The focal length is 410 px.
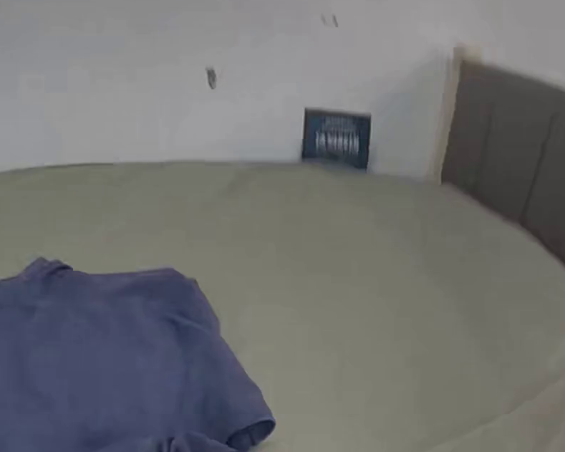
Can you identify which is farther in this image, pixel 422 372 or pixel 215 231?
pixel 215 231

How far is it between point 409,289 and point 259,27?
0.665 metres

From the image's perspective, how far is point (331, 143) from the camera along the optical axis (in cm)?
102.9

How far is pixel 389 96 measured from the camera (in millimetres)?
1020

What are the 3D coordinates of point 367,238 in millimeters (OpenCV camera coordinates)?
(128, 14, 617)

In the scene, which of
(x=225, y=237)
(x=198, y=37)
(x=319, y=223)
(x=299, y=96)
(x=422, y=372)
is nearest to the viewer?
(x=422, y=372)

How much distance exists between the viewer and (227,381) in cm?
29.2

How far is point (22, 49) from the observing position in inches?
29.01

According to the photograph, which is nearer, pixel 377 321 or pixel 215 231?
pixel 377 321

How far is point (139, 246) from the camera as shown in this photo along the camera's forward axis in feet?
1.668

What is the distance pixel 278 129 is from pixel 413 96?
0.374 metres

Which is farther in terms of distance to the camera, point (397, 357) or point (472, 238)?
point (472, 238)

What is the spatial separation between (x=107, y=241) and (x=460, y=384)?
0.456 m

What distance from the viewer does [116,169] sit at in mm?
816

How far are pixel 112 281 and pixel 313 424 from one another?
23.1 cm

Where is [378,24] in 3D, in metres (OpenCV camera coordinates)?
(0.262, -0.486, 0.937)

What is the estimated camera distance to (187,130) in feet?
3.038

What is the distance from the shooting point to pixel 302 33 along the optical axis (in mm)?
906

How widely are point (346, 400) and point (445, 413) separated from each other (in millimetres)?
96

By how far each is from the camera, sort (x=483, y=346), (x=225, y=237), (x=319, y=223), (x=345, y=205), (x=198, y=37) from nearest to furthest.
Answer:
(x=483, y=346) < (x=225, y=237) < (x=319, y=223) < (x=345, y=205) < (x=198, y=37)

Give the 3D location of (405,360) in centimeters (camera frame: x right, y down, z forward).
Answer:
(12.6, 12.1, 38.0)

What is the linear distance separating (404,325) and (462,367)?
7.7 cm

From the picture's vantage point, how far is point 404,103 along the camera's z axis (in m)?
1.037
